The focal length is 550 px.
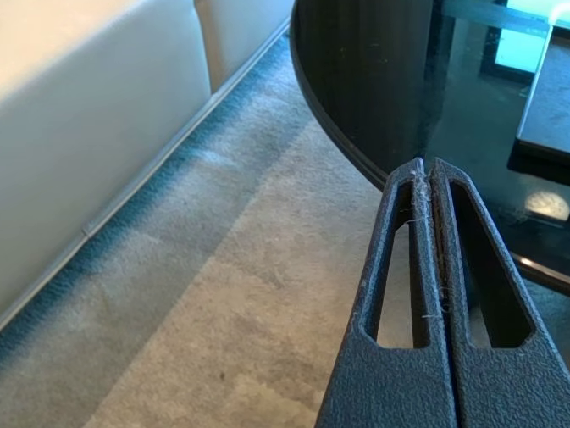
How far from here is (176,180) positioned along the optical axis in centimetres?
119.3

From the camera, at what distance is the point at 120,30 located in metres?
0.831

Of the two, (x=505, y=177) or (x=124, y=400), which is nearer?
(x=505, y=177)

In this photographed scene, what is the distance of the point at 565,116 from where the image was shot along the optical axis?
21.50 inches

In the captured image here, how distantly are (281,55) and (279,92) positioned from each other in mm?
157

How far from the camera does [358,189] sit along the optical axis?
43.74 inches

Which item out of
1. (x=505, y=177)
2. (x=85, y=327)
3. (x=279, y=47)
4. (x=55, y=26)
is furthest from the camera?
(x=279, y=47)

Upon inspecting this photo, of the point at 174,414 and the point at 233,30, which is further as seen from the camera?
the point at 233,30

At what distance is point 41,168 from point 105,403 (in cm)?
35.4

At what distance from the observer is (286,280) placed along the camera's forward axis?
98.5 centimetres

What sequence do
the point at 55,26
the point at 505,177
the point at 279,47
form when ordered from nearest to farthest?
1. the point at 505,177
2. the point at 55,26
3. the point at 279,47

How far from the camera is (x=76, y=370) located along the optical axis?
0.916 metres

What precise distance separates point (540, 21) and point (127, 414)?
0.804 metres

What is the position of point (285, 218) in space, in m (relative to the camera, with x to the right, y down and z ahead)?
(0.003, 0.009, 1.082)

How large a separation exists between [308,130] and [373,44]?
58.7cm

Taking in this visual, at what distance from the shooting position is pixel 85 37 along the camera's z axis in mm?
780

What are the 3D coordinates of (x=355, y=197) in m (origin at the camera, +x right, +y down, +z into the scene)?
(0.142, -0.031, 1.103)

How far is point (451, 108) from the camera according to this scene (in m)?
0.580

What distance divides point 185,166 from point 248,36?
0.304 meters

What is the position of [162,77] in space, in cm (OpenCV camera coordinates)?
(-19.9, -22.6, 96.8)

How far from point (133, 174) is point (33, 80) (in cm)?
27.5

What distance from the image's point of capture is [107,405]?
867mm

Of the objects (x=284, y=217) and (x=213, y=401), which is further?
(x=284, y=217)
